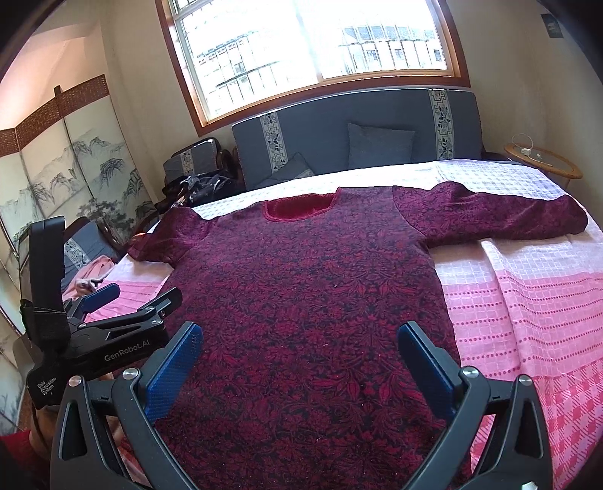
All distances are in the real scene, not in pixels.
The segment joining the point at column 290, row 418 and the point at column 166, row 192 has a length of 181.3 cm.
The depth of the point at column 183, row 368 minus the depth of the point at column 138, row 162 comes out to -151.7 cm.
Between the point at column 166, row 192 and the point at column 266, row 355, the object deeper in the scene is the point at column 166, row 192.
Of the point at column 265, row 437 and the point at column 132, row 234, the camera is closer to the point at column 265, row 437.
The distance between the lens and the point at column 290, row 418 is 15.6 cm.
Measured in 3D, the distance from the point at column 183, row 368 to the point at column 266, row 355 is 13.8 cm.
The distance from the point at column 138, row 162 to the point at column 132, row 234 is 65.7 cm.
